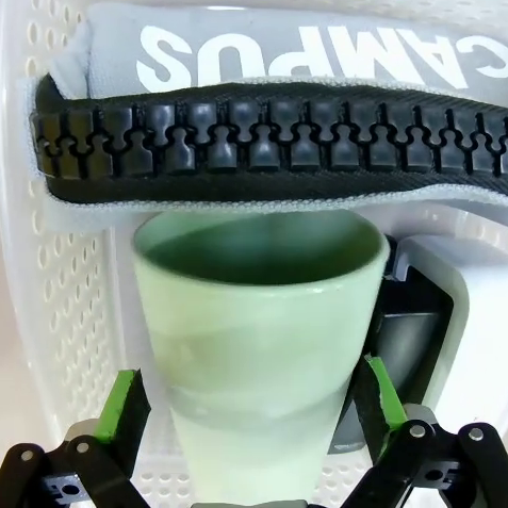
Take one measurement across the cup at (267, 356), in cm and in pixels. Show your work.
Physical size ≈ 6.9 cm
Edge pixels: (154, 358), (358, 356)
Size in the image = √((358 − 154)² + (358 − 356)²) = 204 px
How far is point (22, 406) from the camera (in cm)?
23.1
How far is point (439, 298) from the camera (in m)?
0.135
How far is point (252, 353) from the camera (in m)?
0.106
